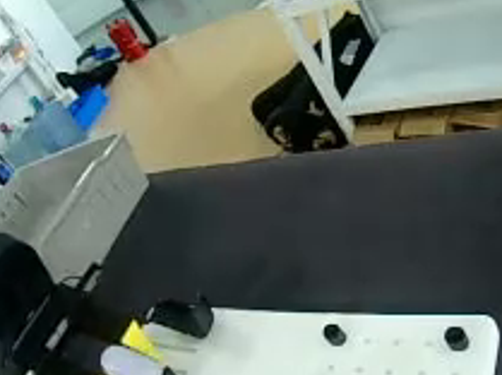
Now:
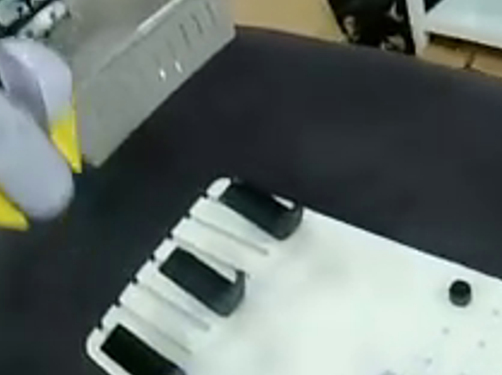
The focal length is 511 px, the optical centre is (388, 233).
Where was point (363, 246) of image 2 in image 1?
[261, 322]
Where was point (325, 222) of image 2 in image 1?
[232, 313]
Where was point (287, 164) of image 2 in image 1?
[199, 277]
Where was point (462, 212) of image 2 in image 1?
[334, 269]
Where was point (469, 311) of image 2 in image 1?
[346, 346]
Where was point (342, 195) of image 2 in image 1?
[243, 288]
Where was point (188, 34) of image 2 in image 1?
[107, 195]
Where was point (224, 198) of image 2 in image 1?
[156, 318]
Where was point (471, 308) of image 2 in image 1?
[347, 344]
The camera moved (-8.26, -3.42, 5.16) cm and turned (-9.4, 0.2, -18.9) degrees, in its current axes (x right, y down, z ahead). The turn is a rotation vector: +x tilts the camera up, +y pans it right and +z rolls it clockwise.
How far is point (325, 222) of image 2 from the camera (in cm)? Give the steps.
Match in image 1: (232, 313)
Lens distortion: too large to triangulate
Depth ≈ 31.6 cm
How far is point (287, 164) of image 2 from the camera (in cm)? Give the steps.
Match in image 1: (199, 277)
Lens distortion: too large to triangulate
Depth ≈ 36.4 cm
